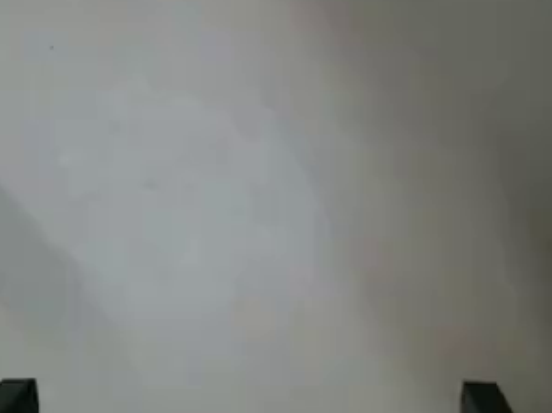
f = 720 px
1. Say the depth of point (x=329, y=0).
It's roughly 46.9 centimetres from the lens.
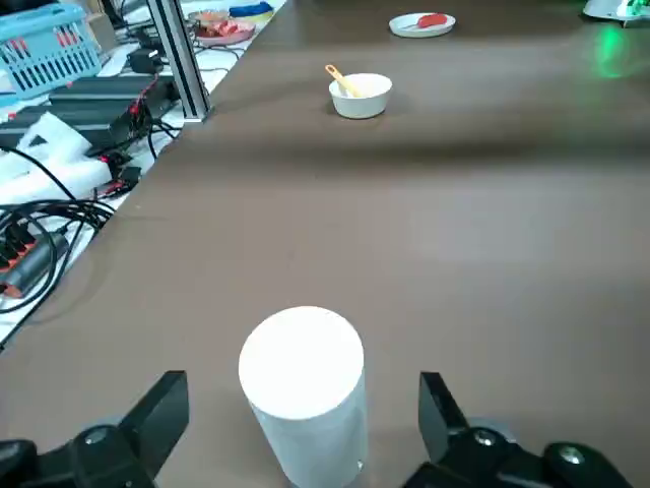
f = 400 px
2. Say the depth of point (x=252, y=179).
It's roughly 63.0 centimetres from the lens.
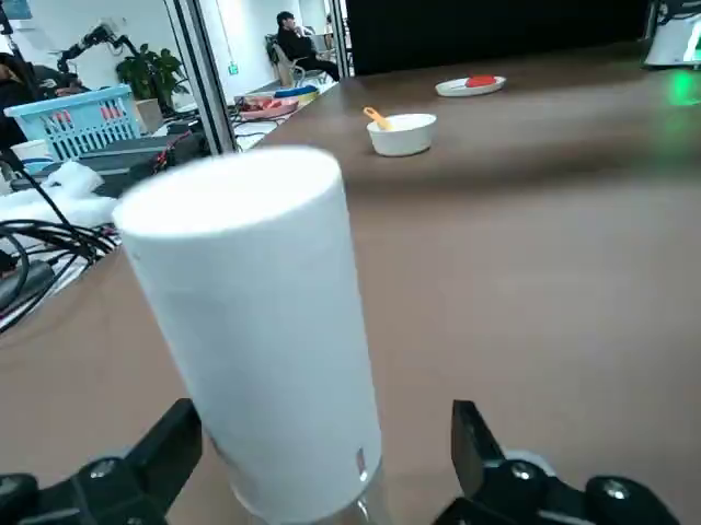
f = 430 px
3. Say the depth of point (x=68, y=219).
It's roughly 56.7 centimetres from the lens.
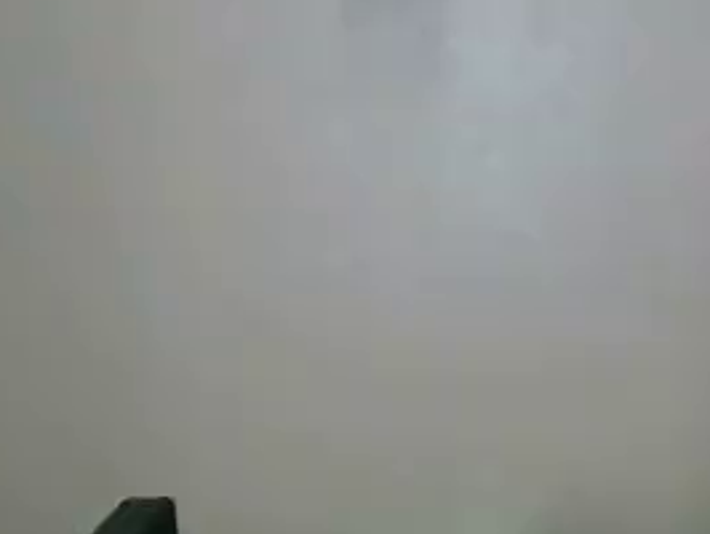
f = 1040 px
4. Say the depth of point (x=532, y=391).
It's roughly 65.3 centimetres from the lens.
